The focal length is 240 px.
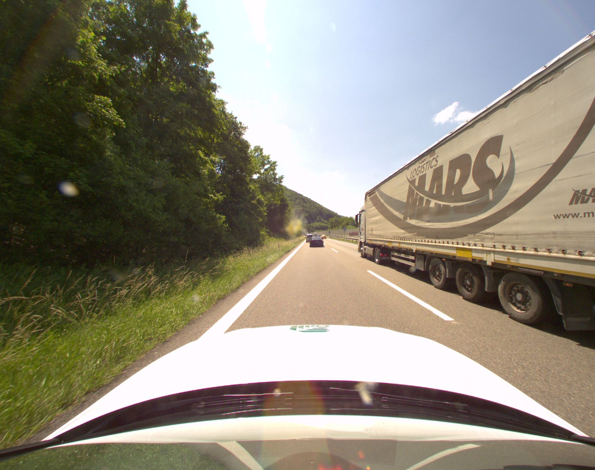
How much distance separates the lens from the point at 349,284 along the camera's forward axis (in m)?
7.41

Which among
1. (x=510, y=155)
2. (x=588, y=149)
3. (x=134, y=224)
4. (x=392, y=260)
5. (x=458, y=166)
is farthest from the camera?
(x=392, y=260)

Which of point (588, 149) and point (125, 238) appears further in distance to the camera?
point (125, 238)

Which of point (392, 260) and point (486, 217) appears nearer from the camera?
point (486, 217)

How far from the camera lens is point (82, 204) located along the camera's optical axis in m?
6.91

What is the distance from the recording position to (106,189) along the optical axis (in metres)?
6.51

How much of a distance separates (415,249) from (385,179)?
13.8 feet

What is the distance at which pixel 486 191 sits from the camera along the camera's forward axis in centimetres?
460

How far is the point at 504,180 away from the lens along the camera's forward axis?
4159 millimetres

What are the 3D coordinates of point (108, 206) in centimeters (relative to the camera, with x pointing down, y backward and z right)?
(-84, -749, -565)

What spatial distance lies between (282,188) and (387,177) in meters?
58.7

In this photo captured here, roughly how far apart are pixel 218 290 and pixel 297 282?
101 inches

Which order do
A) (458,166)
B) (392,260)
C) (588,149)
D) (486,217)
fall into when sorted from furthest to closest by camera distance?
1. (392,260)
2. (458,166)
3. (486,217)
4. (588,149)

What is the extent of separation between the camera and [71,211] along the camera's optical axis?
281 inches

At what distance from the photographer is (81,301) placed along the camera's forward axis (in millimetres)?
5163

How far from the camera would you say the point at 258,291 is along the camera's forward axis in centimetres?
674

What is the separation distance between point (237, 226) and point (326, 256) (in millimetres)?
8027

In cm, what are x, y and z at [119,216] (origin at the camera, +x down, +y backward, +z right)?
(-58, -815, -578)

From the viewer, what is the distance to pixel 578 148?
117 inches

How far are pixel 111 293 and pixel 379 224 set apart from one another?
1035cm

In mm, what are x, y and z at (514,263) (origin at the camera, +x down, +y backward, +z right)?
(476, -3966, 3696)

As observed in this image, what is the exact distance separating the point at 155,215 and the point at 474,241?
28.7 ft

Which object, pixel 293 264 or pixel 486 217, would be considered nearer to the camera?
pixel 486 217
